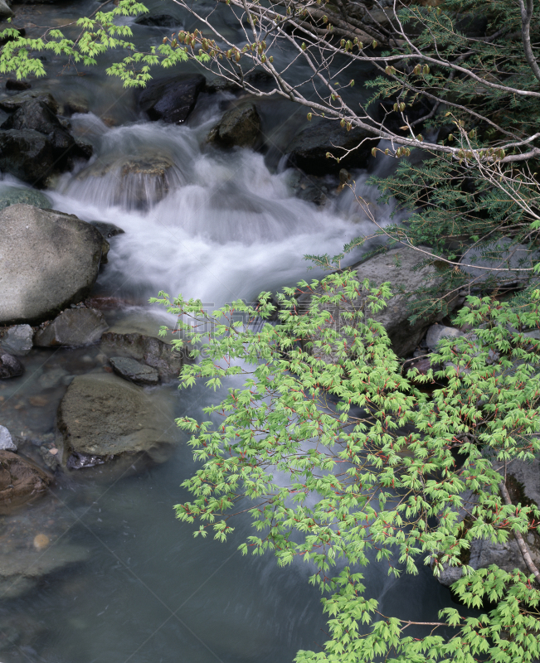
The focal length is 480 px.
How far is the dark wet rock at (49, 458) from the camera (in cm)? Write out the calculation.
Edges: (53, 446), (53, 471)
Real span: about 28.1 cm
Apparent span = 471 - 446 = 25 px
Distance = focal length * real span / apparent span = 480 * 28.1 / 25 = 539.5 cm
